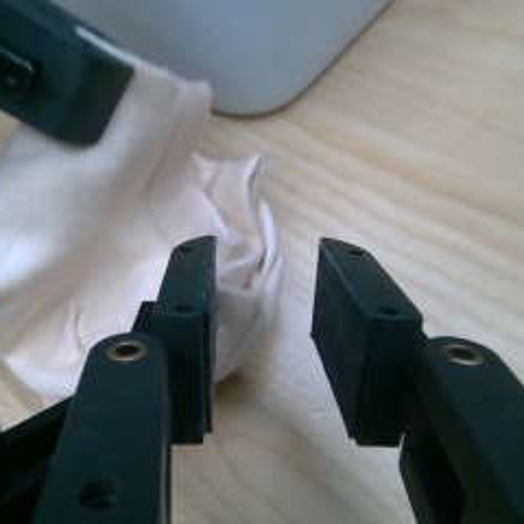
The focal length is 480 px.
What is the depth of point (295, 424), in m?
0.13
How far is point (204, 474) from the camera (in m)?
0.12
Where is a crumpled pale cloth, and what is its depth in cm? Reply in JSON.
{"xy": [94, 263], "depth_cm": 11.1}
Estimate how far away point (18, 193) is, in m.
0.10
